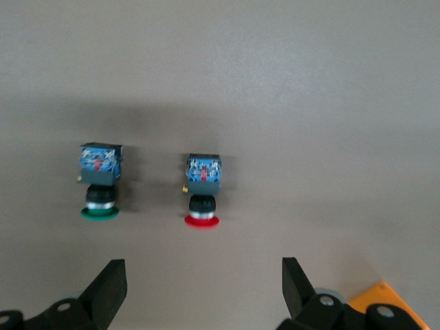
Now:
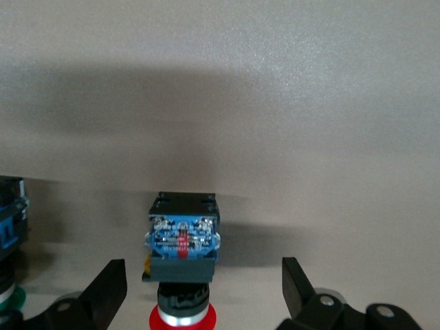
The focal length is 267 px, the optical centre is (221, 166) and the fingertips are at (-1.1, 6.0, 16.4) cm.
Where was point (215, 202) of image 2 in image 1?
[219, 157]
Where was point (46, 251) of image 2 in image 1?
[129, 186]
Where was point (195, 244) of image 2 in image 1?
[209, 174]
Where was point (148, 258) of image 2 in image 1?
[187, 183]
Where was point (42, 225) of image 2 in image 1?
[129, 171]
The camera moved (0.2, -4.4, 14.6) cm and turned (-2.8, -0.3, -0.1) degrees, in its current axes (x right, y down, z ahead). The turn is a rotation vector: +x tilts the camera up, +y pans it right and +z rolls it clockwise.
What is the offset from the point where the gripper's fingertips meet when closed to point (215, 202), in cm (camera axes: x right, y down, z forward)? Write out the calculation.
In image 1: (219, 157)
Lens distortion: small
With the camera's turn undone = (219, 157) rotated by (2.8, 0.3, 0.1) degrees = (220, 144)
Parallax in y = 144 - 202 = -58 px
Pixels from centre = 144 - 166 = -22 px
Depth = (focal length · move down - pixels from centre · move ahead) / parallax = (267 · (-4.4) - (-22) · 14.6) / (-58) = (-1174.8 - (-321.2)) / (-58) = -853.6 / (-58) = 14.7 cm
Right of the camera = (x - centre x) · depth / focal length = (215 - 221) · 14.7 / 267 = -0.3 cm
Down from the camera = (y - centre y) · depth / focal length = (202 - 166) · 14.7 / 267 = 2.0 cm
From the fingertips = (right, down, depth) - fingertips = (-0.3, 2.0, 14.7) - (-1.1, 6.0, 16.4) = (0.8, -4.0, -1.7) cm
If I closed now, would that point be between the fingertips? no
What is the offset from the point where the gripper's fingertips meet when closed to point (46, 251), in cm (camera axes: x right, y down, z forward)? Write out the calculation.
In image 1: (129, 186)
Lens distortion: small
With the camera's turn undone = (129, 186) rotated by (2.8, 0.3, 0.1) degrees = (131, 173)
Parallax in x = 131 - 46 = 85 px
Pixels from centre = 131 - 221 = -90 px
Depth = (focal length · move right - pixels from centre · move ahead) / parallax = (267 · 0.2 - (-90) · 14.6) / 85 = (53.4 - (-1314)) / 85 = 1367.4 / 85 = 16.1 cm
Right of the camera ≈ -10.7 cm
Down from the camera ≈ 5.2 cm
From the fingertips = (right, down, depth) - fingertips = (-10.7, 5.2, 16.1) - (-1.1, 6.0, 16.4) = (-9.6, -0.8, -0.3) cm
If I closed now, would that point be between the fingertips? no
